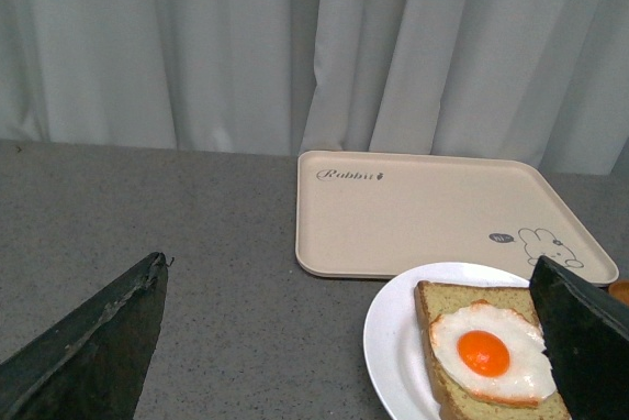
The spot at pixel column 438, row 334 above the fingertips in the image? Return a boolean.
False.

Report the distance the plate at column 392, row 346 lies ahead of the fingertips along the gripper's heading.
I'd say 0.187 m.

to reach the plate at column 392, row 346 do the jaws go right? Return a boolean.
true

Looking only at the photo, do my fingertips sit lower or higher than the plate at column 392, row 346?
In the photo, the fingertips appear higher than the plate at column 392, row 346.

